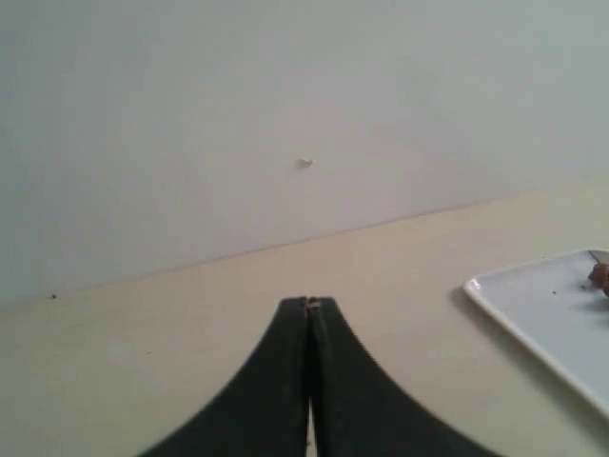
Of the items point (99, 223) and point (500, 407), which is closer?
point (500, 407)

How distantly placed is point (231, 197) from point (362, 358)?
0.606 meters

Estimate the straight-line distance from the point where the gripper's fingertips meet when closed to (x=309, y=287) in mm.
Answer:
485

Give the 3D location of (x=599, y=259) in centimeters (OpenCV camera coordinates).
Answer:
(34.8, 6.1, 55.5)

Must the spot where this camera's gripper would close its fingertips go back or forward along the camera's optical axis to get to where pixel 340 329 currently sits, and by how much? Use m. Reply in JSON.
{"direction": "back", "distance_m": 0.023}

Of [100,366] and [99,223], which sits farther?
[99,223]

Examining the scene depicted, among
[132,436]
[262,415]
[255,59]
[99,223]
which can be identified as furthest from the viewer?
[99,223]

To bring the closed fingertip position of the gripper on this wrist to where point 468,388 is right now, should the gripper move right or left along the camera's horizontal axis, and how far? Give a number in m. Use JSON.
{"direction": "right", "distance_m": 0.140}

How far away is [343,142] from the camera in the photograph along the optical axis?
681 millimetres

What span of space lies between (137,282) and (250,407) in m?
0.662

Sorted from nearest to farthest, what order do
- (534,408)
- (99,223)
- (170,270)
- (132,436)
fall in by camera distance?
(534,408) < (132,436) < (99,223) < (170,270)

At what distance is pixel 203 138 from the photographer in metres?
0.639

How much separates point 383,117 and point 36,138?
1.520 feet

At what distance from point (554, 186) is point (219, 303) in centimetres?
57.7

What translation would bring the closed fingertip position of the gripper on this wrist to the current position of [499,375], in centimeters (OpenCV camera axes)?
(17.0, 11.5, 29.3)

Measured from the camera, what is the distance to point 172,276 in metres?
0.685

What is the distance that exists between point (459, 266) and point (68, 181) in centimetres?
52.0

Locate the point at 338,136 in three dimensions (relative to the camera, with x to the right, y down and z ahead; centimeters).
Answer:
(5.1, -10.2, 67.5)

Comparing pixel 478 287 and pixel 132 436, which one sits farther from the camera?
pixel 478 287

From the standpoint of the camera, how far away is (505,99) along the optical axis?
2.315 ft

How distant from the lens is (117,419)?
432 mm

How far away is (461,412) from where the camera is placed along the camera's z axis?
0.382m

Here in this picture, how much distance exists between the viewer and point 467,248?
2.069 ft

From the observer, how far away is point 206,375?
471 mm

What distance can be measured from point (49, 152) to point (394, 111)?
469 millimetres

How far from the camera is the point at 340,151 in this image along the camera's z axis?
2.247 feet

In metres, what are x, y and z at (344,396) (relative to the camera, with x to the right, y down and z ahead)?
(0.007, 0.029, 0.073)
